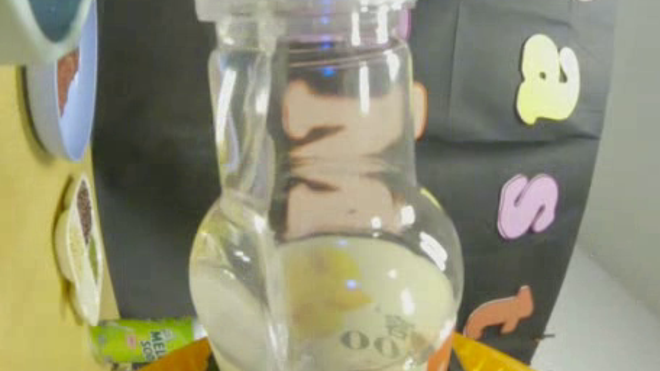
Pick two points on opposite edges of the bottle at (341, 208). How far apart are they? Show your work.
Actual size ≈ 4.7 cm
Edges: (213, 208), (440, 208)
Size in the image = 440 − 213 = 227 px
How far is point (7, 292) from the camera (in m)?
0.225
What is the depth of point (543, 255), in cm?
134.0
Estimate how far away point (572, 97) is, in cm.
124.5
